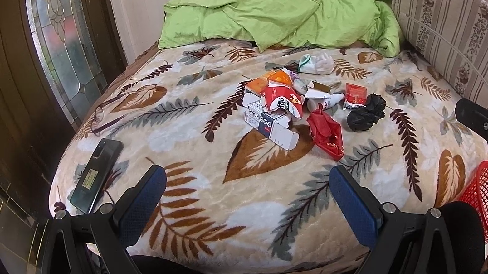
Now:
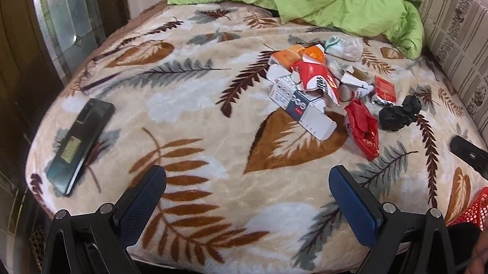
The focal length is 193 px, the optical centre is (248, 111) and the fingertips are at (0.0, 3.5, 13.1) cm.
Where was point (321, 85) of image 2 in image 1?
[281, 104]
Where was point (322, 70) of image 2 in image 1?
[285, 91]
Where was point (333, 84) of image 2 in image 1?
[297, 101]
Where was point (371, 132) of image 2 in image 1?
[335, 136]
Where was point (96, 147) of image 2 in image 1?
[111, 175]
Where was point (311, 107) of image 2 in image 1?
[275, 124]
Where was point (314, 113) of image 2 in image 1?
[278, 128]
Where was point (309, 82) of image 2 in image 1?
[272, 104]
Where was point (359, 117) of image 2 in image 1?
[320, 125]
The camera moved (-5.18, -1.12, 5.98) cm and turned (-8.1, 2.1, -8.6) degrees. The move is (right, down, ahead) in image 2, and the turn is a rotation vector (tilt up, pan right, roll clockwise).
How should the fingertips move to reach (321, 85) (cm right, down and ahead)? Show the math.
Same point in image 1: (281, 104)
Lens distortion: too large to triangulate
Depth ≈ 24.6 cm
Right of the camera ≈ 9.9 cm
Down from the camera ≈ -3.5 cm
From the fingertips = (right, down, depth) - fingertips = (9.9, -3.5, 24.6) - (0.0, 3.5, 13.1) = (9.9, -7.0, 11.5) cm
Would the fingertips close on that exact spot? no
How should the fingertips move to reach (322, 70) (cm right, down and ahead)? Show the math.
Same point in image 1: (285, 91)
Lens distortion: too large to triangulate
Depth ≈ 27.2 cm
Right of the camera ≈ 11.3 cm
Down from the camera ≈ -6.1 cm
From the fingertips = (right, down, depth) - fingertips = (11.3, -6.1, 27.2) - (0.0, 3.5, 13.1) = (11.3, -9.6, 14.1) cm
Would the fingertips close on that exact spot? no
